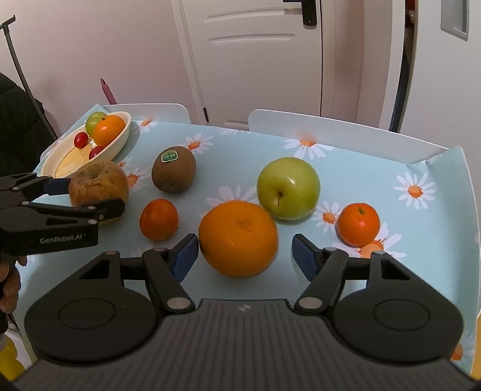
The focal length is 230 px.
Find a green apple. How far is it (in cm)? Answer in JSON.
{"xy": [288, 183], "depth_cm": 17.3}
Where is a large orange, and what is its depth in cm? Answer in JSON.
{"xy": [237, 234], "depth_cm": 14.5}
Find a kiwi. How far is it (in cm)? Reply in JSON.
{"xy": [174, 167], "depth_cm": 22.4}
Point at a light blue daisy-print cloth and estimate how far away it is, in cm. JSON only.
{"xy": [423, 202], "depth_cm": 18.4}
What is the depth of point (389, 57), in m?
0.211
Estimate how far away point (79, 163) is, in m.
0.322
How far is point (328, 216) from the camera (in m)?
0.197
